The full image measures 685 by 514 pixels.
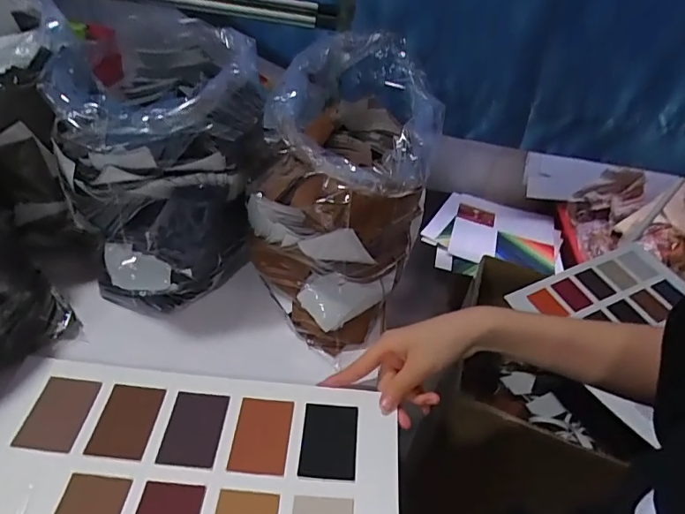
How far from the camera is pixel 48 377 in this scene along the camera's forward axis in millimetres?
459

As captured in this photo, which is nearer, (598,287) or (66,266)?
(66,266)

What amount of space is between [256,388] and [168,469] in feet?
0.33

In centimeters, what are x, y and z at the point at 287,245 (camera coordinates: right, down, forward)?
(-5.3, -1.2, 47.9)

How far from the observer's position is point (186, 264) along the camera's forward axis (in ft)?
1.67

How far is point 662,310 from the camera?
94.0 cm

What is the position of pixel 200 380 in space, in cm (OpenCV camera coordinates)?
(-13.4, 11.7, 47.0)

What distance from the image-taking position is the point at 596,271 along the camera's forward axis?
0.98m

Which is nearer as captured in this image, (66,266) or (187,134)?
(187,134)

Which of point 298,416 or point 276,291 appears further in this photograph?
point 276,291

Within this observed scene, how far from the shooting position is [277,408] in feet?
1.50

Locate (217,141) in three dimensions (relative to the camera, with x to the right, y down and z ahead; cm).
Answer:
(-11.4, -10.5, 45.4)

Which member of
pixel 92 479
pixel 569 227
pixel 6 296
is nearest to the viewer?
pixel 92 479

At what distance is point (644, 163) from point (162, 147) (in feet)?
4.72

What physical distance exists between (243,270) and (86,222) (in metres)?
0.17

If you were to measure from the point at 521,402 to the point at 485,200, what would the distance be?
103.9 centimetres

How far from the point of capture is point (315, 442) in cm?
51.4

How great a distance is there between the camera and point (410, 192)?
18.20 inches

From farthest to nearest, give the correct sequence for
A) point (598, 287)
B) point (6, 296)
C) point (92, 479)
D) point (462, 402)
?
1. point (598, 287)
2. point (462, 402)
3. point (6, 296)
4. point (92, 479)

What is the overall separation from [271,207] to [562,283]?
70.3 centimetres

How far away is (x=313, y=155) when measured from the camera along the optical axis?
391 mm

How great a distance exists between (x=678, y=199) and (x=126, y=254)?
1.69 m

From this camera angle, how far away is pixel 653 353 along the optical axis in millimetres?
418
